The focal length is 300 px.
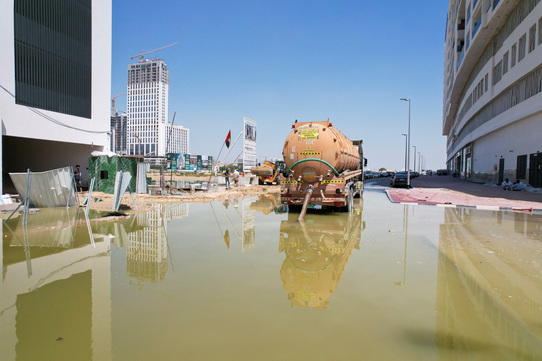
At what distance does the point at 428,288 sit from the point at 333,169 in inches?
275

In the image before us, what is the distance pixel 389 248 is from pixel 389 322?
356 centimetres

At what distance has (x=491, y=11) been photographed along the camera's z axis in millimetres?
28359

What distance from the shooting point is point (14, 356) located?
9.74 feet

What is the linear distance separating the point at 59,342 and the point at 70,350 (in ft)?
0.80

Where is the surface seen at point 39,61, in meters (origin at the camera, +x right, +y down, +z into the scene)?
(-13.35, -6.90, 17.27)

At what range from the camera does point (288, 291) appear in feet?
15.0

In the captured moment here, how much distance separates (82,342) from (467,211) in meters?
14.9

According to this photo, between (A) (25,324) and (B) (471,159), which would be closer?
(A) (25,324)

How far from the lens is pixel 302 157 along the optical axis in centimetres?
1142

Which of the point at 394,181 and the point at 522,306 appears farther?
the point at 394,181

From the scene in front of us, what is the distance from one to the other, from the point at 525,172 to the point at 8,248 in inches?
1226

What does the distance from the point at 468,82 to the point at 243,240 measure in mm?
50692

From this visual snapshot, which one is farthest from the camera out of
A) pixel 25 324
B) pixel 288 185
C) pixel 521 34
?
pixel 521 34

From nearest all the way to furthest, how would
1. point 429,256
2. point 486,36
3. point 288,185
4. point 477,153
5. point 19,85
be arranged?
point 429,256
point 288,185
point 19,85
point 486,36
point 477,153

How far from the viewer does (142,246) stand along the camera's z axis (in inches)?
278

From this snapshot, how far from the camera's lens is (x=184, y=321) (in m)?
3.66

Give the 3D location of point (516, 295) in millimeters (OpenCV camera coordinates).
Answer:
(3664, 1722, 4465)

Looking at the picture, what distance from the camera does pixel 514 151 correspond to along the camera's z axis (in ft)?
84.7

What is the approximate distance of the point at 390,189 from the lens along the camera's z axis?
2705cm

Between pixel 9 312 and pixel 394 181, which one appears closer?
pixel 9 312

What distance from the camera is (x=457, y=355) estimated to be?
120 inches

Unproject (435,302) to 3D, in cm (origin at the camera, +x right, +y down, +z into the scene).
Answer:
(233, 173, 423)
